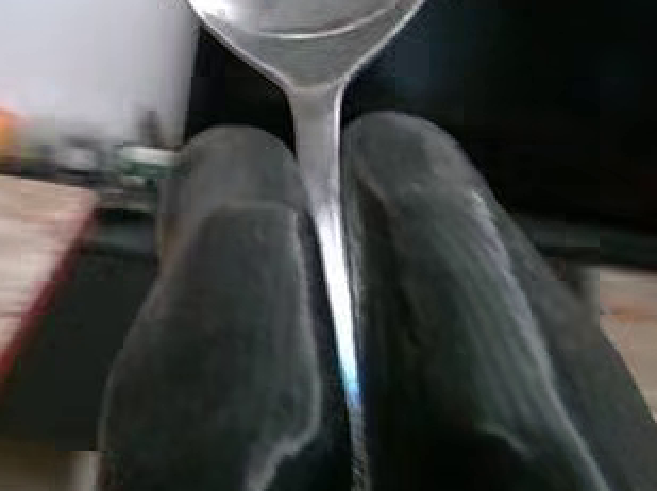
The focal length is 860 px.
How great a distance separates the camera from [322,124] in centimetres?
10.5

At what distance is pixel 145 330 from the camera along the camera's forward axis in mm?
66

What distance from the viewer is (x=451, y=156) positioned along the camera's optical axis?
0.292 feet

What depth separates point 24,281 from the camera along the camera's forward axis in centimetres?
65.0

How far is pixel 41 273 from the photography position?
0.683 meters

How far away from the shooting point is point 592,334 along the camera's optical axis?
70 mm

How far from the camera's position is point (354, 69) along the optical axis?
10.9cm

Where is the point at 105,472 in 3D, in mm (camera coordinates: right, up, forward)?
(-17, -17, 63)

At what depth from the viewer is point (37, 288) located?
0.644 meters

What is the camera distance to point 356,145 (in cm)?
9.1
